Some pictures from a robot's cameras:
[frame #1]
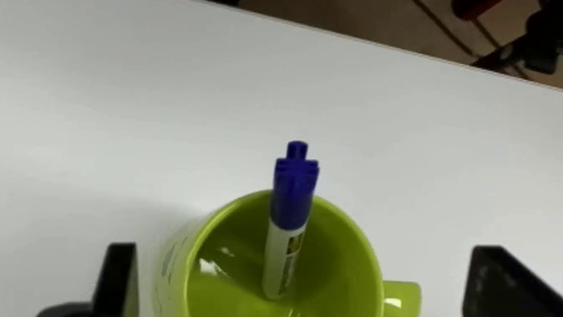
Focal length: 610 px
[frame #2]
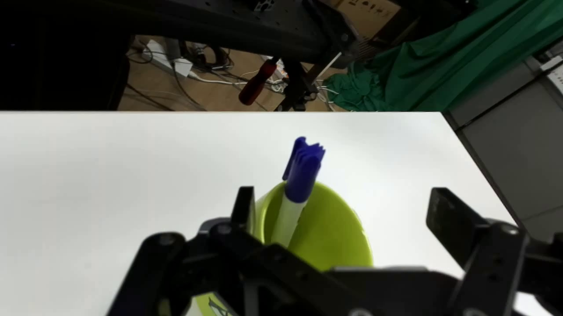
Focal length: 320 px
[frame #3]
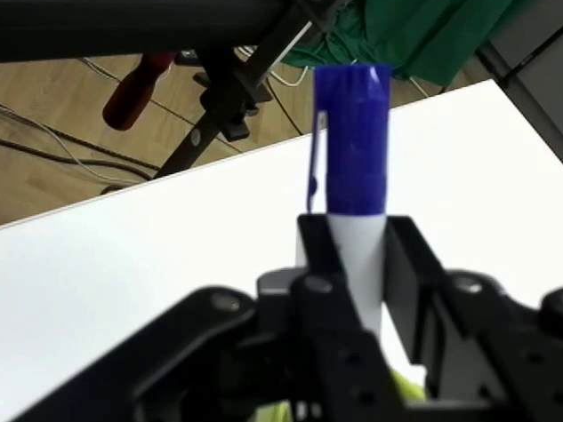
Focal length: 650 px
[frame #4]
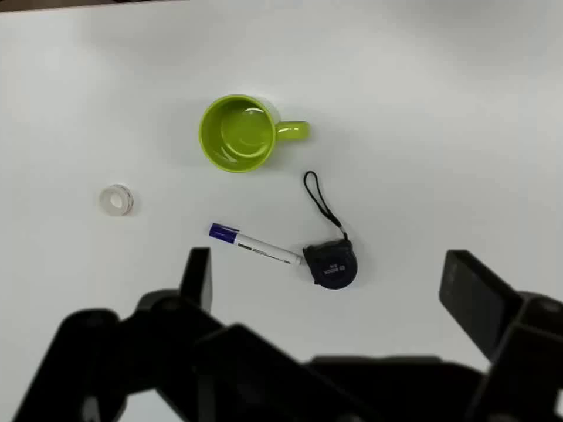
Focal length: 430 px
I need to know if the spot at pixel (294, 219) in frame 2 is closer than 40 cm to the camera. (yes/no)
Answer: yes
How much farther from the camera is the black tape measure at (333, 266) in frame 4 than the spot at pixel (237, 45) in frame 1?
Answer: 21.6 cm
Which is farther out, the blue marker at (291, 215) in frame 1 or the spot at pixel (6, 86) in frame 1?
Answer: the spot at pixel (6, 86) in frame 1
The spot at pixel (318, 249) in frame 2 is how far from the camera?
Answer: about 26.0 cm
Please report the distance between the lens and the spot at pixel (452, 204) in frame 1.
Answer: about 39.0 cm
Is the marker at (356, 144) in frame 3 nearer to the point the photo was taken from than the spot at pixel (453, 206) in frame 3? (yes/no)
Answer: yes
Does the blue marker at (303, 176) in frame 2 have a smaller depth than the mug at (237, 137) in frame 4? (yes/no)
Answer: yes
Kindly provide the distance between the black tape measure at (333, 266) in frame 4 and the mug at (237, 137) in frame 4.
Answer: about 21.1 cm
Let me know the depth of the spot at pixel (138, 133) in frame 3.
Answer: about 144.4 cm
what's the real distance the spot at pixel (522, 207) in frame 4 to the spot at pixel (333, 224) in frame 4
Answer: about 23.3 cm
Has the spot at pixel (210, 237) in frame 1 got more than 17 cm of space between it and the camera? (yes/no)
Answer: yes
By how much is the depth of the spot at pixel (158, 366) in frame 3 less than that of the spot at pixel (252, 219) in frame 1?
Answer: 20.1 cm
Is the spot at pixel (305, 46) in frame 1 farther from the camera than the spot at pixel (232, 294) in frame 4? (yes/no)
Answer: no
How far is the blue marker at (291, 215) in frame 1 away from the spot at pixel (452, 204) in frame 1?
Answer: about 17.4 cm
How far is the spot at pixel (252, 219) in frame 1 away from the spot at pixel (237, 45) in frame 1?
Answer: about 11.3 cm
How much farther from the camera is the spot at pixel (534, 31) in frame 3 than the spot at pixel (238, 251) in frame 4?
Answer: 212.9 cm
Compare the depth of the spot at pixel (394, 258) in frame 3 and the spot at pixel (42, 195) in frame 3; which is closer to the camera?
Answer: the spot at pixel (394, 258) in frame 3
